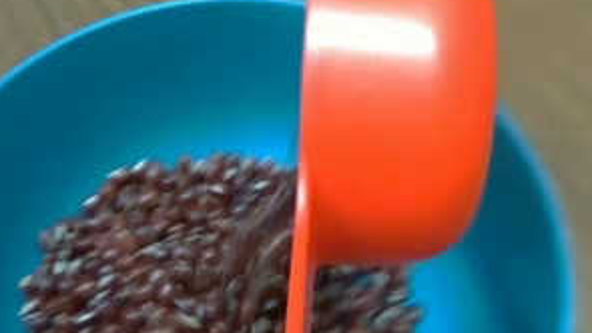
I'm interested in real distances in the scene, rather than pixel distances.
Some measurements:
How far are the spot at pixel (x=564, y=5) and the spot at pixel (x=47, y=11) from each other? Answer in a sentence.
The spot at pixel (x=47, y=11) lies at a distance from the spot at pixel (x=564, y=5) of about 29.1cm.
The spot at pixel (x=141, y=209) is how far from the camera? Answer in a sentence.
The distance from the camera to the spot at pixel (x=141, y=209) comes out to 22.6cm.
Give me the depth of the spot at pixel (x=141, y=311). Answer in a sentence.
From where the picture was taken, the spot at pixel (x=141, y=311) is about 20.3cm away.
